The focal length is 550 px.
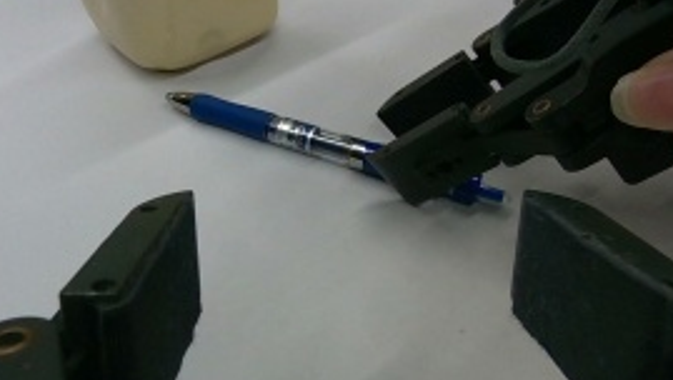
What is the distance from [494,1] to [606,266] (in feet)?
0.896

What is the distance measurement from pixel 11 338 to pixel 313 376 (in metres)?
0.101

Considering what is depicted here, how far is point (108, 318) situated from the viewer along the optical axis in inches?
2.60

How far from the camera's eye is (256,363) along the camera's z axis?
157mm

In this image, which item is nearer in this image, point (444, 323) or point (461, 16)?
point (444, 323)

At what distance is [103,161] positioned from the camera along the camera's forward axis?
221 millimetres

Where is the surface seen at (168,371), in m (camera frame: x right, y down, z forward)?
(-0.026, 0.028, 0.082)

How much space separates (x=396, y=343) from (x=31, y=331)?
0.115 meters

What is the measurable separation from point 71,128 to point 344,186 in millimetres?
126

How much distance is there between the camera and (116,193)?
0.679 feet

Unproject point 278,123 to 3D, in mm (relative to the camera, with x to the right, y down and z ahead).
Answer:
(-24, -27, 222)

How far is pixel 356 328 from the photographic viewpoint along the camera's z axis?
0.166 meters

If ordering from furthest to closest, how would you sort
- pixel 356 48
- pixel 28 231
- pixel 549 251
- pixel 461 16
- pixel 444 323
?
1. pixel 461 16
2. pixel 356 48
3. pixel 28 231
4. pixel 444 323
5. pixel 549 251

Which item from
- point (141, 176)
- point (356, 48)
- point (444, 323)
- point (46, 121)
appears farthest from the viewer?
point (356, 48)

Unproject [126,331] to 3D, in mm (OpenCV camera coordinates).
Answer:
(-27, 18, 68)

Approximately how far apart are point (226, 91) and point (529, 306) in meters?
0.192

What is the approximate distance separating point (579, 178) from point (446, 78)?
6.8cm

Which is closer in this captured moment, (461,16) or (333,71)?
(333,71)

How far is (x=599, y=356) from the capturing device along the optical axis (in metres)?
0.081

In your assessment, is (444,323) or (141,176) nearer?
(444,323)

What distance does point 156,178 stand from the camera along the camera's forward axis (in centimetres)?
21.3

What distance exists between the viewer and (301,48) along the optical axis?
282 mm

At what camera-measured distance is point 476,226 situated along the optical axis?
0.641 ft
